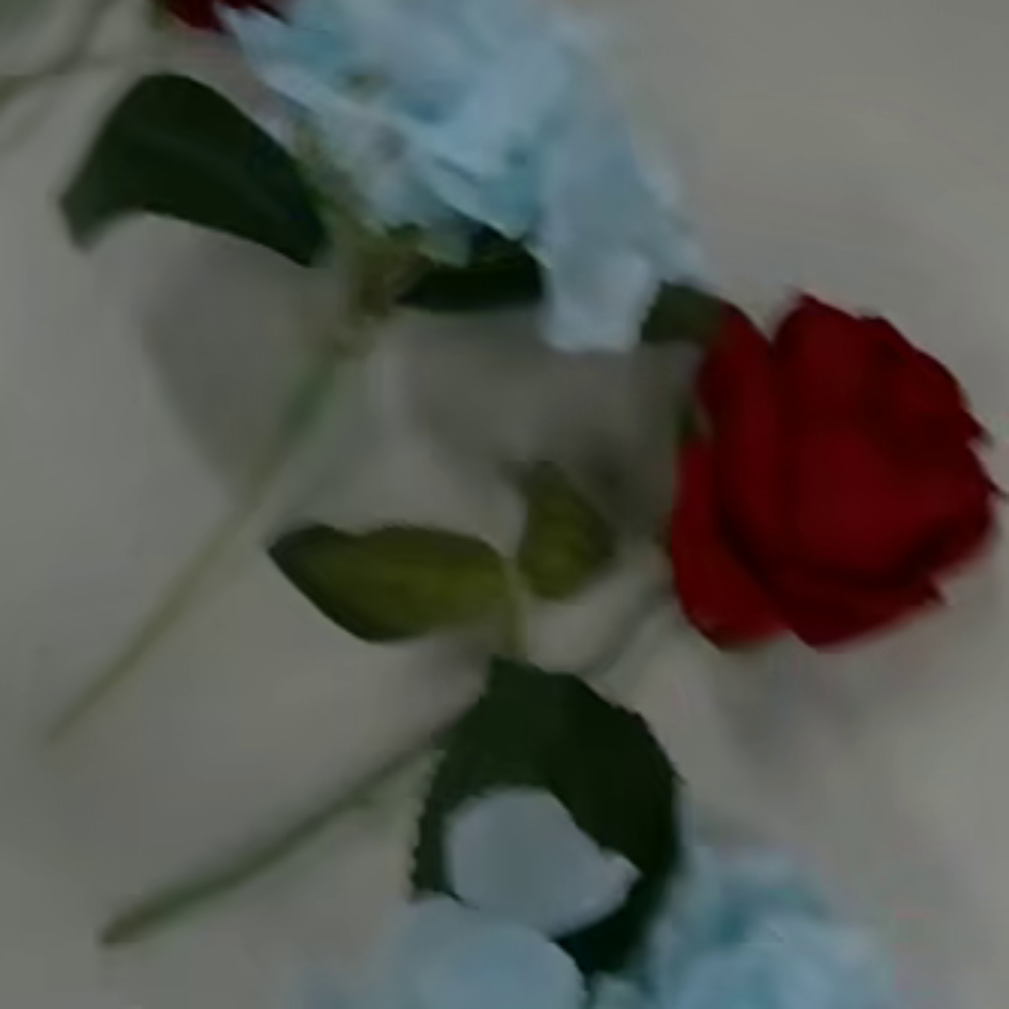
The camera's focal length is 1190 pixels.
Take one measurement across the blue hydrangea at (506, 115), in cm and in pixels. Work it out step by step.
Real size ≈ 8.0 cm
Endpoints: (378, 225), (596, 39)
Apparent size = √((596 - 378)² + (225 - 39)²) = 287 px
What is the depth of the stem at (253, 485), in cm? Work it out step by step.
Real size ≈ 16.1 cm
Endpoints: (80, 725), (363, 335)
Apparent size = √((363 - 80)² + (725 - 335)²) = 482 px
Distance = focal length · real size / apparent size = 1190 · 16.1 / 482 = 39.7 cm
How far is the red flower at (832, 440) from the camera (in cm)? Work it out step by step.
Real size ≈ 8.3 cm
Endpoints: (832, 308), (832, 643)
Apparent size = 643 - 308 = 335 px
Distance = focal length · real size / apparent size = 1190 · 8.3 / 335 = 29.5 cm
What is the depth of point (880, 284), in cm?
33.8
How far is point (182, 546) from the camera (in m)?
0.392
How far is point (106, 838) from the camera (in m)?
0.381
